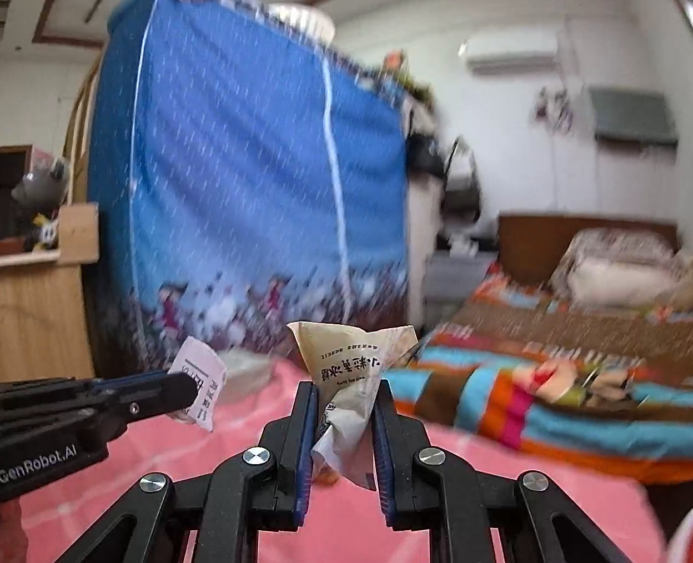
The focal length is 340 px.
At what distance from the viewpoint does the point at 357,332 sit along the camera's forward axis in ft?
0.38

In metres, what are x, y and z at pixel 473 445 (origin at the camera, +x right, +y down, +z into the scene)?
(0.120, 0.151, 0.277)

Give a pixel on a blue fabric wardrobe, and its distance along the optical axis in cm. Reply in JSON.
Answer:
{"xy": [242, 193], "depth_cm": 92.9}

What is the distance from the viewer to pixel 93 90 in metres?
0.97

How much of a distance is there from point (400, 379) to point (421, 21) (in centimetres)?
324.7

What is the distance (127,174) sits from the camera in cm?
67.6

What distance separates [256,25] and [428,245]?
1732 mm

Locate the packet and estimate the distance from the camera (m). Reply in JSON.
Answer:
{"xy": [203, 385], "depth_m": 0.164}

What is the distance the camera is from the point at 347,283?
1337 mm

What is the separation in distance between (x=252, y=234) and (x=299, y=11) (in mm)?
1047

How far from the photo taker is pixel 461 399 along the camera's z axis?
519 millimetres

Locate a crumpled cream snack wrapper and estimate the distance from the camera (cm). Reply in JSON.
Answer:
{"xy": [350, 376], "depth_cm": 10.7}

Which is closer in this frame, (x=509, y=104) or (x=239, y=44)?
(x=239, y=44)

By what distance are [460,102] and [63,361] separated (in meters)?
2.91

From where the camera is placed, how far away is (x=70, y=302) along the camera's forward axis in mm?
662

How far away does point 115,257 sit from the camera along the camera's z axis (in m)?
0.74

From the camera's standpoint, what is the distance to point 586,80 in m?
1.76

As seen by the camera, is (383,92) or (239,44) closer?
(239,44)

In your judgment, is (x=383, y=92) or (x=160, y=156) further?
(x=383, y=92)

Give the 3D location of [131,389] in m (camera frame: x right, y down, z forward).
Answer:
(-0.097, 0.047, 0.126)
